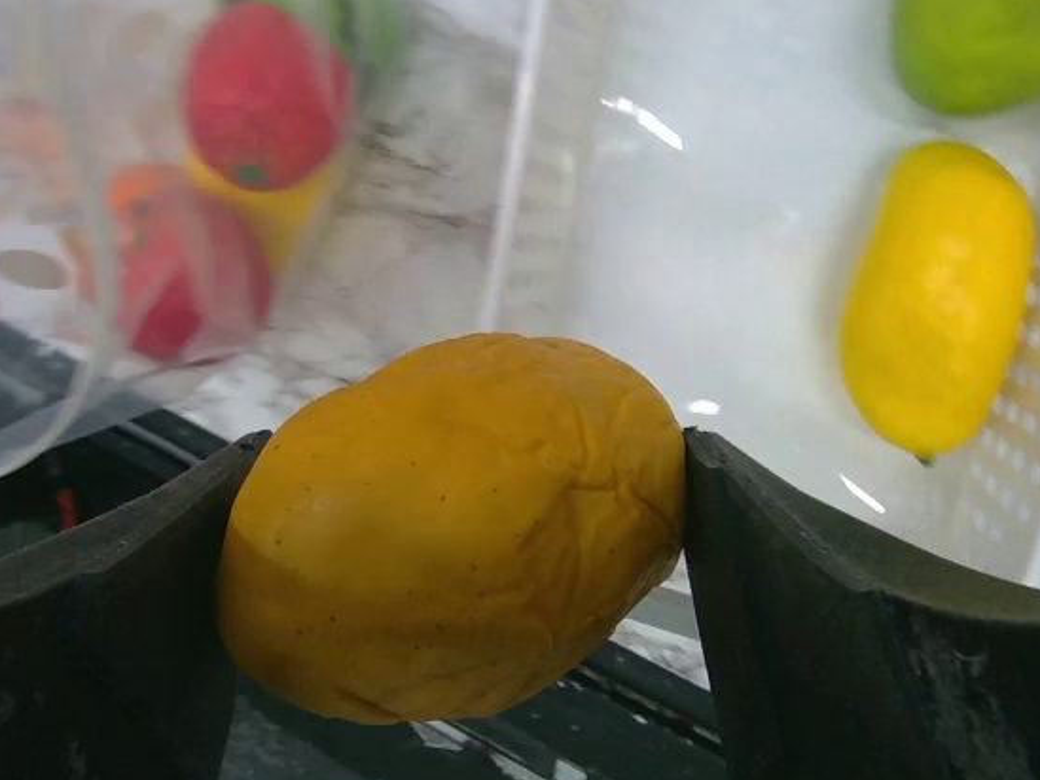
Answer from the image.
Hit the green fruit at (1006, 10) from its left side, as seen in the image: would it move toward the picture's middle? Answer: no
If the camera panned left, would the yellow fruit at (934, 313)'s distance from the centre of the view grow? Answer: yes
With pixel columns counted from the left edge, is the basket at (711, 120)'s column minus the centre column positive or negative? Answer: positive
